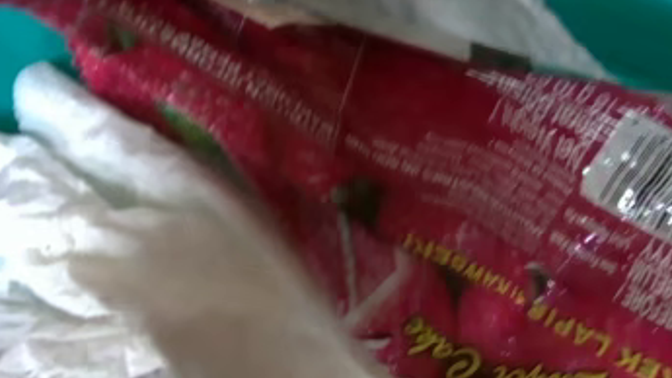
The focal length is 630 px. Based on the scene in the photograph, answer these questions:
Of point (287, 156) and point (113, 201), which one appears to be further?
point (113, 201)

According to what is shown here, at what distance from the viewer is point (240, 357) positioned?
4.30 inches

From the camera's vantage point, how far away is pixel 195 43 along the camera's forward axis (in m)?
0.097

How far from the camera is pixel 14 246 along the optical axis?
12.0cm

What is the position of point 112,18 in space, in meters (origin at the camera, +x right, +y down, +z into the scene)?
(-0.033, -0.025, 0.100)

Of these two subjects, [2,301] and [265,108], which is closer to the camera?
[265,108]

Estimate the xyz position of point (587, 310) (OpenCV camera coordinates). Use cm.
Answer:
(4.3, 2.1, 10.4)

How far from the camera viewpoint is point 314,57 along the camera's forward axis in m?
0.101

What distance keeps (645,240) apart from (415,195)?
4.2 cm

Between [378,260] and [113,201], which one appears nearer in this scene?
[378,260]

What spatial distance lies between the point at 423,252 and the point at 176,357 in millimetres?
50

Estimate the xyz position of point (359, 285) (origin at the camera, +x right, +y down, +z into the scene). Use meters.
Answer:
(0.004, 0.015, 0.095)

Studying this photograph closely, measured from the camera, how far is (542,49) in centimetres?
10.4

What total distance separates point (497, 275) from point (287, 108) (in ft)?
0.140

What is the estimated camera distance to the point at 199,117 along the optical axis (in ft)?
0.318

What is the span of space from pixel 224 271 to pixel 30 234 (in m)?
0.037

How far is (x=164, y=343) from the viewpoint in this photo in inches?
4.51

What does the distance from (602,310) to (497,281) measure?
2.0 cm

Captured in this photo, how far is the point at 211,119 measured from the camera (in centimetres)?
9.6

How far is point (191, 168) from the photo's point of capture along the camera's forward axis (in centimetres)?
10.9

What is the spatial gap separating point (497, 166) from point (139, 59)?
57 mm
